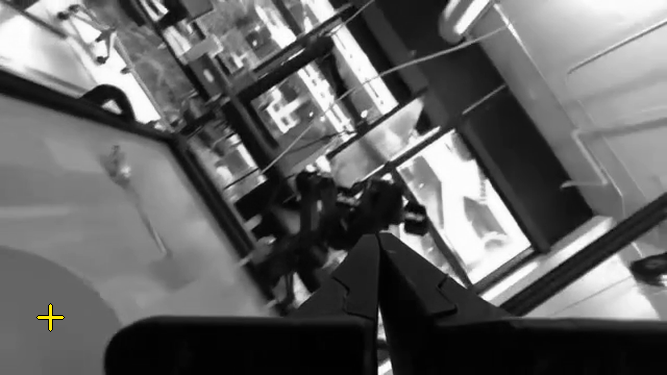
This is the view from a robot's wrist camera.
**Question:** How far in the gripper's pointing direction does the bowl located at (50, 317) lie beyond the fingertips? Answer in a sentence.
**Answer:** Projected onto the approach axis, the distance from the fingertips to the bowl located at (50, 317) comes to 8.1 centimetres.

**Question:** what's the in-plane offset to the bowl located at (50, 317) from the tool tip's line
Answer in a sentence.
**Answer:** The planar move that aligns the end effector with the bowl located at (50, 317) is 19.9 centimetres left and 9.8 centimetres down.

